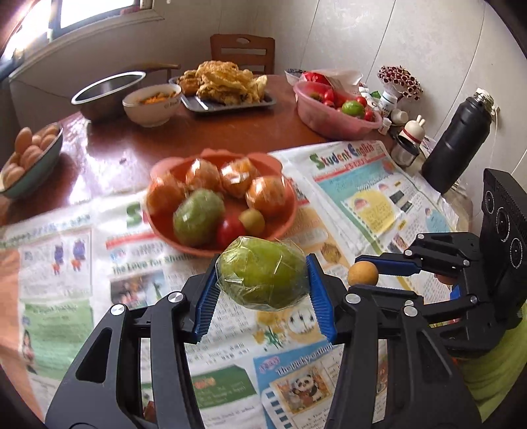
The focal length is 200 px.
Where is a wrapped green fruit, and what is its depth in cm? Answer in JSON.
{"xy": [198, 218], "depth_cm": 16.1}
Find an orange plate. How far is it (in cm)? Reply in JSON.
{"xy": [283, 228], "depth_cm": 19.4}
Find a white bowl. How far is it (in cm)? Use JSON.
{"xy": [152, 106], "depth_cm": 26.0}
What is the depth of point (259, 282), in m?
0.089
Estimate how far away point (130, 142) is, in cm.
27.7
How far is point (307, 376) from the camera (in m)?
0.129
